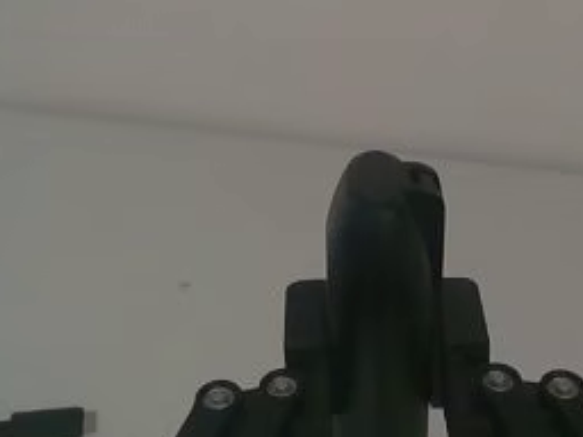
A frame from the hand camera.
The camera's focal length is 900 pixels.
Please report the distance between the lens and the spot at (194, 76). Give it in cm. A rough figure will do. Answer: It's about 57cm away.
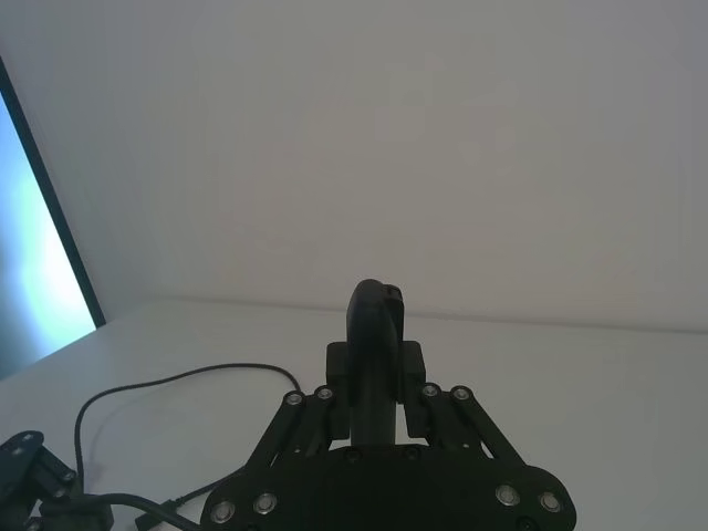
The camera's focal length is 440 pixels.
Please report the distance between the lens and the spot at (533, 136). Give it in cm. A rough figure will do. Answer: It's about 44cm away.
